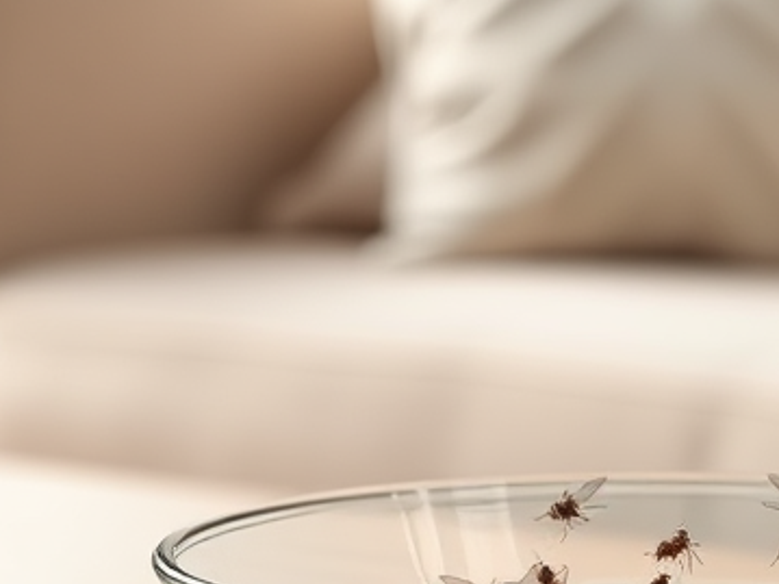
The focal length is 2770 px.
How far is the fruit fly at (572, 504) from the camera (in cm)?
80.8
